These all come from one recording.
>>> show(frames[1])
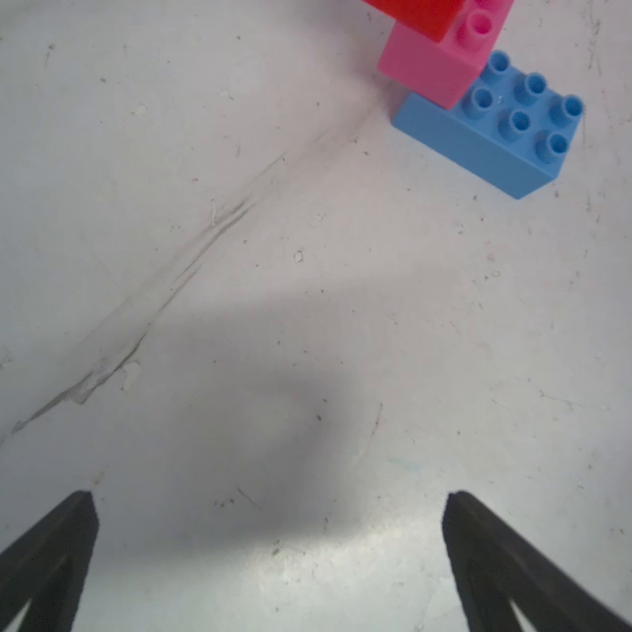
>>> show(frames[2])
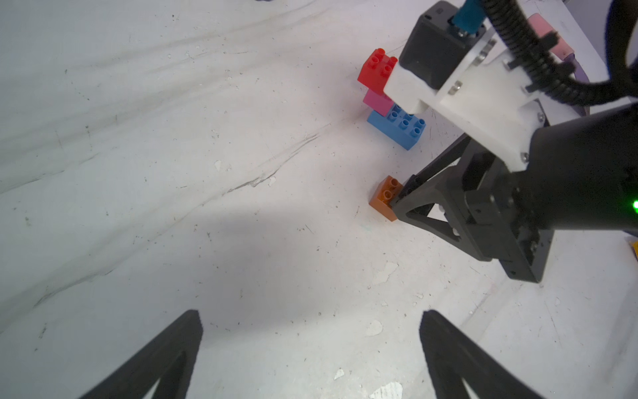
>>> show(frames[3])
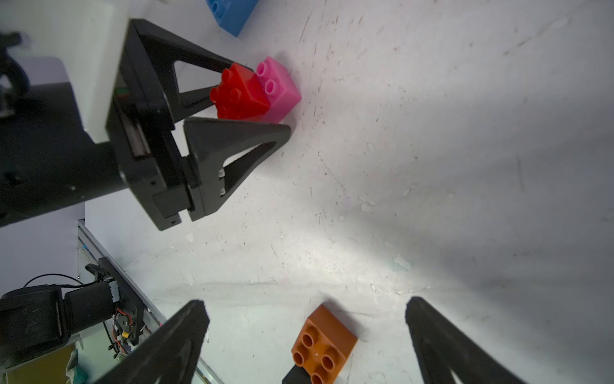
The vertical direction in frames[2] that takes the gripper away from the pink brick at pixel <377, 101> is down.
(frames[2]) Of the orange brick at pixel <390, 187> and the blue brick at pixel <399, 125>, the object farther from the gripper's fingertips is the blue brick.
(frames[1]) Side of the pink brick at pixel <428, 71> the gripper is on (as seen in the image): left
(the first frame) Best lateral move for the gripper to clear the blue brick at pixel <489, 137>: left.
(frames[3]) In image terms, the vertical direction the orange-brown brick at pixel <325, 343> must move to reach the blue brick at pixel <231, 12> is up.
